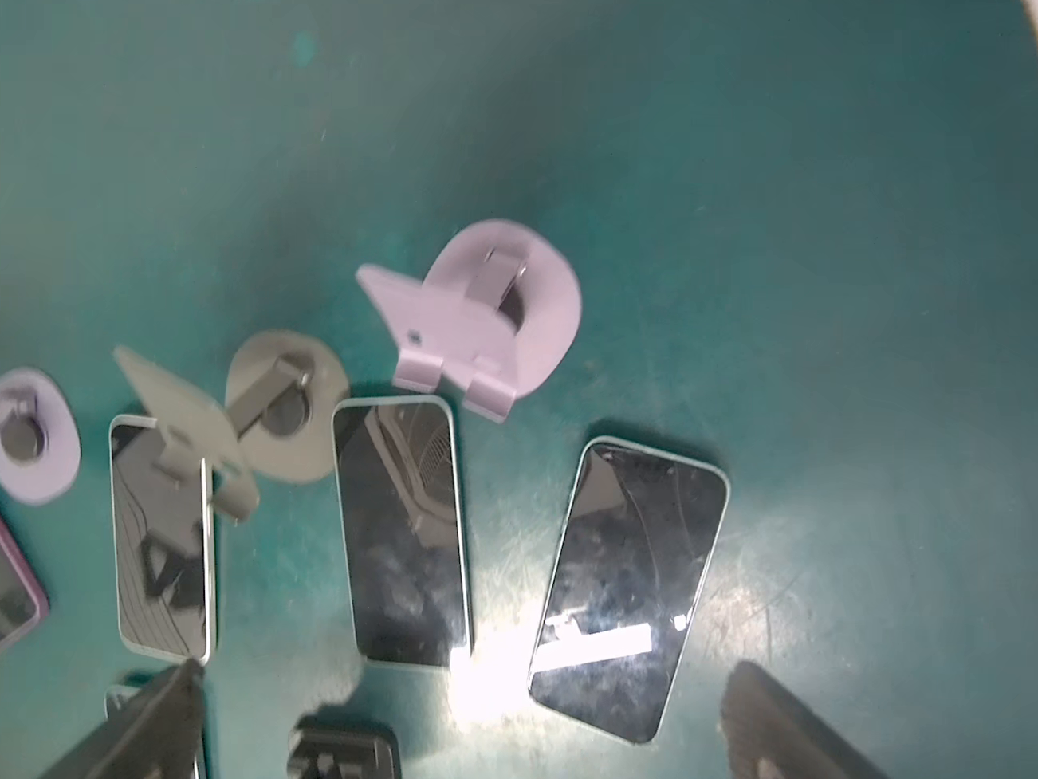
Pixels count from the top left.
The width of the phone is 7.2 centimetres.
Based on the photo, the length of the phone is estimated at 14.9 centimetres.
Along the camera's viewing axis, the black stand is 31.4 centimetres out.
